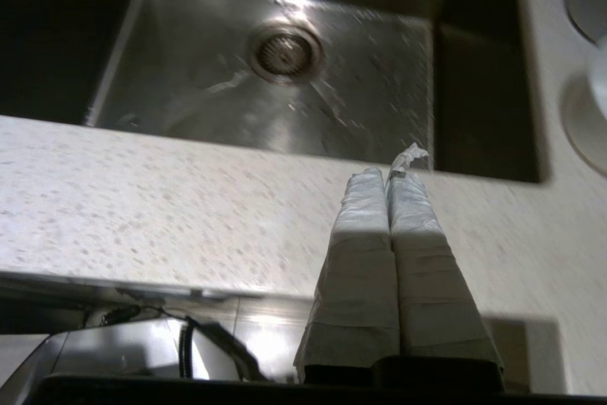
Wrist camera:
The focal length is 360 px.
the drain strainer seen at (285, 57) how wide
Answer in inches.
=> 4 in
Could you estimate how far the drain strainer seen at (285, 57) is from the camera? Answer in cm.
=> 56 cm
